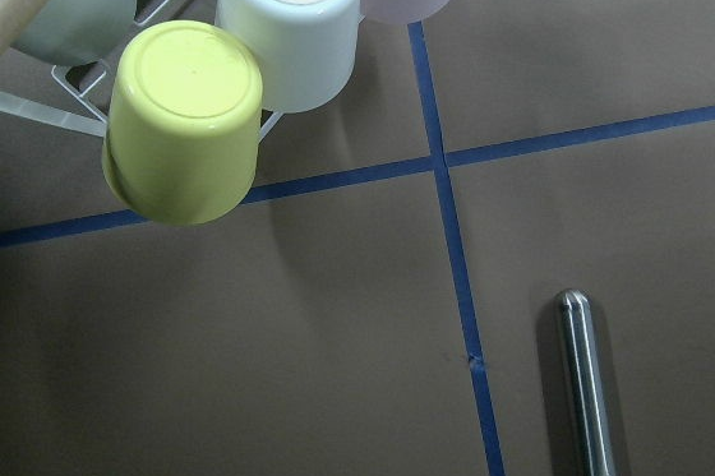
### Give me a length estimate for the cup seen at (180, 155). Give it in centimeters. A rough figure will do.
10 centimeters, roughly.

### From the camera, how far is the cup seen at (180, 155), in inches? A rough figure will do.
The cup seen at (180, 155) sits about 10 inches away.

